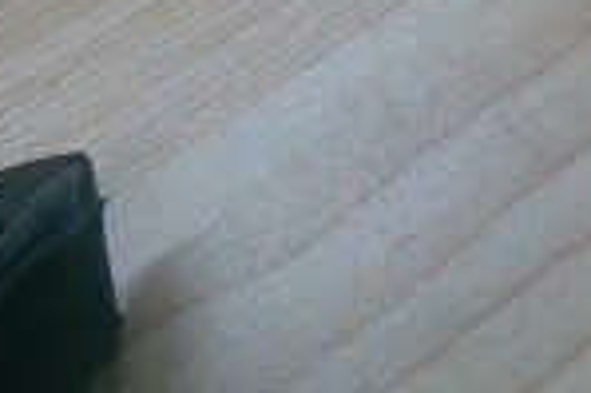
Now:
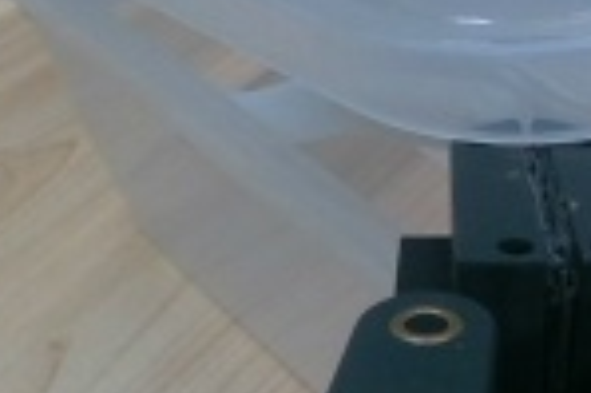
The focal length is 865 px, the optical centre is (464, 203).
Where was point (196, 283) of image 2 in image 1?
out of view
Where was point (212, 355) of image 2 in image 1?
out of view
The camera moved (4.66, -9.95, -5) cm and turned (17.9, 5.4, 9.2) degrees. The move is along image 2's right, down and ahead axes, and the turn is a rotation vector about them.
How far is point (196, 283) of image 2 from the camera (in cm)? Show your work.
In image 1: out of view, so can't triangulate
Depth ≈ 24.0 cm
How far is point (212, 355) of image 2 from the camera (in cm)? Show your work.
In image 1: out of view, so can't triangulate
Depth ≈ 22.6 cm
